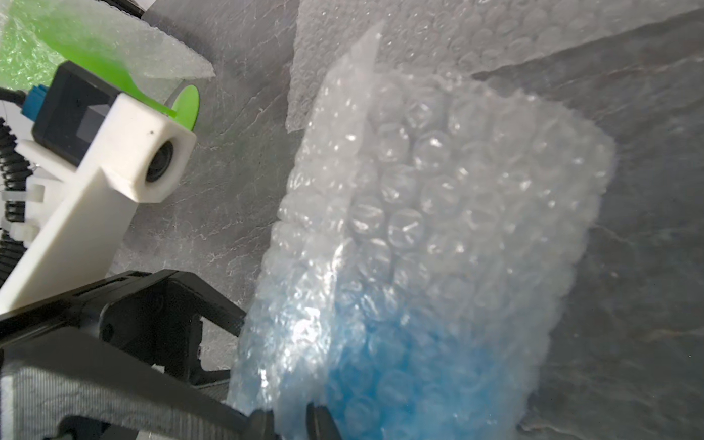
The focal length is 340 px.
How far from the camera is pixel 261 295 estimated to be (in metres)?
0.111

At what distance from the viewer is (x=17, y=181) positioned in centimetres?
10.6

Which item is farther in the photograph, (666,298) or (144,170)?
(666,298)

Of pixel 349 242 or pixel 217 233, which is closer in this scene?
pixel 349 242

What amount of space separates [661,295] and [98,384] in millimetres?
172

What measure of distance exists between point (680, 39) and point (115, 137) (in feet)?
0.636

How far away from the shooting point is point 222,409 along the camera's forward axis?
92 millimetres

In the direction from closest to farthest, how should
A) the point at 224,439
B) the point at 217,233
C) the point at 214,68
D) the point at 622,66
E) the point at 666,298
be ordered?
1. the point at 224,439
2. the point at 666,298
3. the point at 622,66
4. the point at 217,233
5. the point at 214,68

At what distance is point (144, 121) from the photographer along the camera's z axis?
0.103 m

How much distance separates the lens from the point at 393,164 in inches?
3.71

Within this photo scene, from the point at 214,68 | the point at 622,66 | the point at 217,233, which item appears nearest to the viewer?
the point at 622,66

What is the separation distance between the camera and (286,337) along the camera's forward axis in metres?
0.101

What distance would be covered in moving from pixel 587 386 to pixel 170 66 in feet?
1.254

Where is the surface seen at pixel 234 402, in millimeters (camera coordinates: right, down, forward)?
(-40, 58, 108)

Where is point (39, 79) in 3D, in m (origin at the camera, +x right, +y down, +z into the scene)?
(-0.255, -0.108, 0.237)

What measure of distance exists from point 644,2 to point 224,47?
1.057 ft

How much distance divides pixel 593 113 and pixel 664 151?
2.5cm

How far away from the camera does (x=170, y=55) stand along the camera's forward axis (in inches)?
12.71

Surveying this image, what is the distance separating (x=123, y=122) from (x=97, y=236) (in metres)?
0.043

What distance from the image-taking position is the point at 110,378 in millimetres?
82

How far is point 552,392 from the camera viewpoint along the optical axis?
13.5 cm

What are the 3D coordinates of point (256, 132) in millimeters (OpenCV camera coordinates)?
(-82, -69, 277)

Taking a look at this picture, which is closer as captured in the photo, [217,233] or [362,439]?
[362,439]
